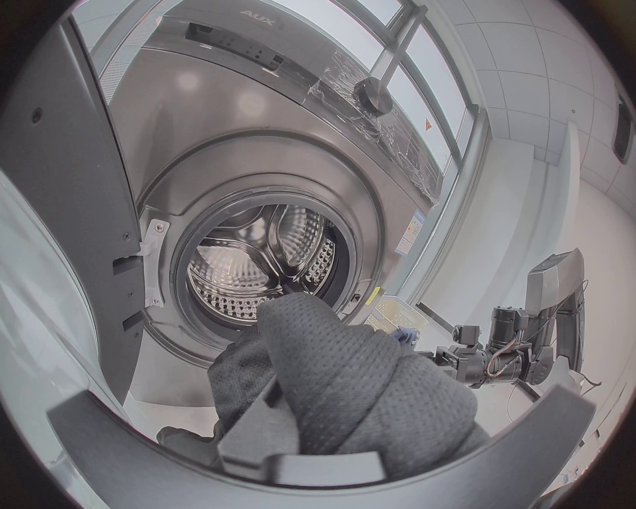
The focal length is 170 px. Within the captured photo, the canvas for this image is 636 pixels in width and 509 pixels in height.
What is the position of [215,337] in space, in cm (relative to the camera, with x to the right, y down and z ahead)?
(-18.2, 15.0, 26.3)

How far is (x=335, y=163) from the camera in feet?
0.738

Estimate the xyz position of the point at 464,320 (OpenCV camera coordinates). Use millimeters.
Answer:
(1701, 763, 1531)

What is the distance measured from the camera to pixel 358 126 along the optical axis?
0.201 metres

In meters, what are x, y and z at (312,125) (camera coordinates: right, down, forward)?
(-0.005, -0.159, 0.182)

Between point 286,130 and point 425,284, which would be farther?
point 425,284

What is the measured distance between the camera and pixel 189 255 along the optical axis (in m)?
0.189

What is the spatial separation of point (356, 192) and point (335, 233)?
0.093 meters

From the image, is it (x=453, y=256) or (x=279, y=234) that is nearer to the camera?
(x=279, y=234)

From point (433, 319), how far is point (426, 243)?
0.983 m

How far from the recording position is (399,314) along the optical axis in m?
0.933

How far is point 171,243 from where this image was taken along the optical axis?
174 millimetres

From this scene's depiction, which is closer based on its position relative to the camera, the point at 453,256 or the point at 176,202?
the point at 176,202

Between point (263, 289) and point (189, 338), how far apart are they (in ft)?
1.128

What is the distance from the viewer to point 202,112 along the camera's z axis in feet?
0.411

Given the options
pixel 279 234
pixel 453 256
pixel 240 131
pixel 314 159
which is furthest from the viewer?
pixel 453 256

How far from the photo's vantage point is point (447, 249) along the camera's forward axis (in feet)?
5.835

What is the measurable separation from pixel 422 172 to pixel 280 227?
1.361 ft

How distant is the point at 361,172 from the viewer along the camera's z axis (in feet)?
0.804

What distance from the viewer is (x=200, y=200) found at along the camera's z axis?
17.3 centimetres

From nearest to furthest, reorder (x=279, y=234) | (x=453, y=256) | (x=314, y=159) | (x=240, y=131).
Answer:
(x=240, y=131) → (x=314, y=159) → (x=279, y=234) → (x=453, y=256)

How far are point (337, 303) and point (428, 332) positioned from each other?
5.904ft

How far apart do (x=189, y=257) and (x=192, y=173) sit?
0.341 feet
